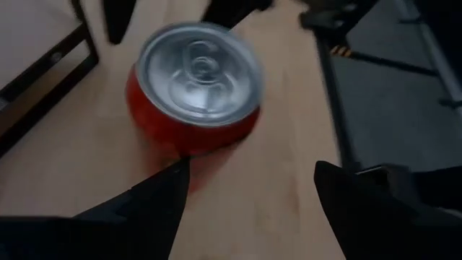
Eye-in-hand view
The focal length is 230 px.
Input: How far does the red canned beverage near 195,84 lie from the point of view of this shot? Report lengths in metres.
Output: About 0.103 m.
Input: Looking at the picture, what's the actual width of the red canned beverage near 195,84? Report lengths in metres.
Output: About 0.064 m.
